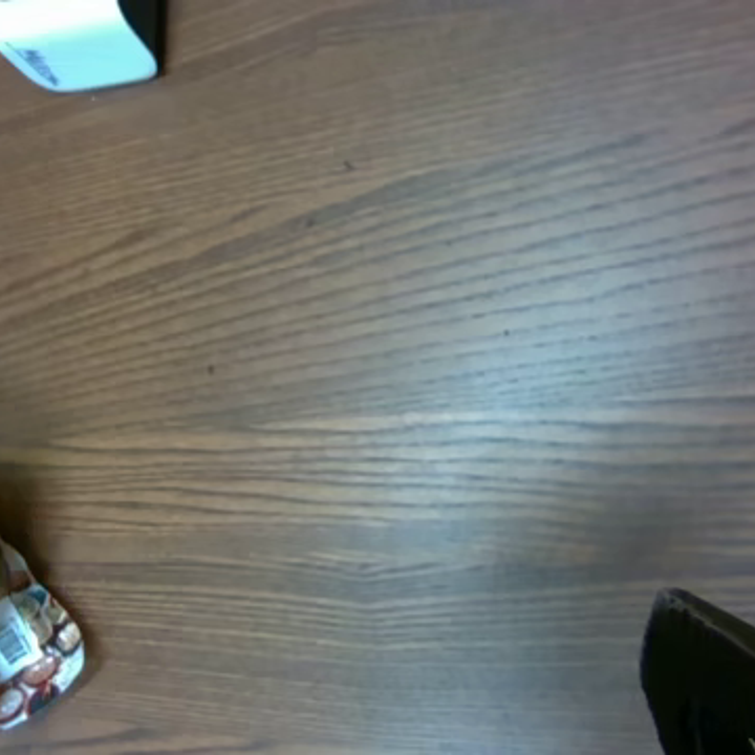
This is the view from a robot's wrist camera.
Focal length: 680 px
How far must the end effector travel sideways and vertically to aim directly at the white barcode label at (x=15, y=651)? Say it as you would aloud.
Left: one hundred fifty-seven millimetres / down: two hundred eleven millimetres.

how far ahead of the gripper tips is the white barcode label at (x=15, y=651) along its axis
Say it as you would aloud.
One hundred ninety-two millimetres.

